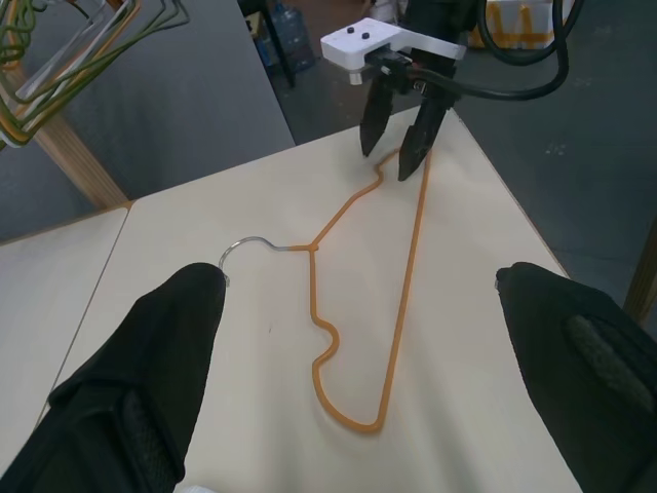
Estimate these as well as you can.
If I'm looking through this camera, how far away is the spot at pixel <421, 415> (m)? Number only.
0.22
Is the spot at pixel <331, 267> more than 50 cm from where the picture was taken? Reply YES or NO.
NO.
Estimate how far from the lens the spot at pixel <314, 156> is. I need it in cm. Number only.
42
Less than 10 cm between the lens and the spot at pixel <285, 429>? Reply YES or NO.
NO.
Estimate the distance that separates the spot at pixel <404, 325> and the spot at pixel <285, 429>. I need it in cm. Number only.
10
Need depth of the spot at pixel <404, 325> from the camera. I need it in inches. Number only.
10
